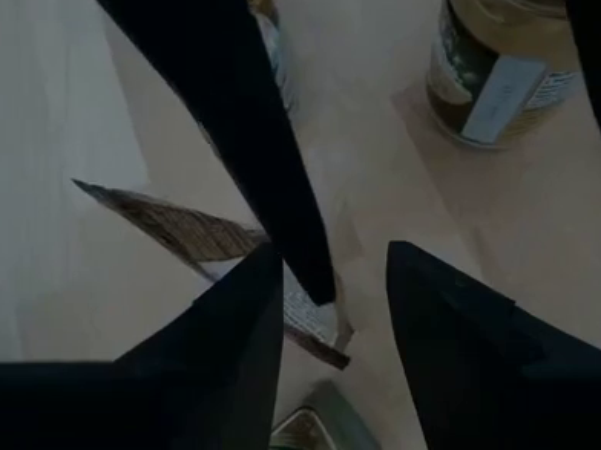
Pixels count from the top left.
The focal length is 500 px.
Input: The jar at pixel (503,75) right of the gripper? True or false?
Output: True.
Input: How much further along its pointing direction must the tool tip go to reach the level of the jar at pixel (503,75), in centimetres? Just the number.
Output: 6.8
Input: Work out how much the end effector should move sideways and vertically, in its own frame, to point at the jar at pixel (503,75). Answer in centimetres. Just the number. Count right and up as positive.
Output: (6.0, 3.0)
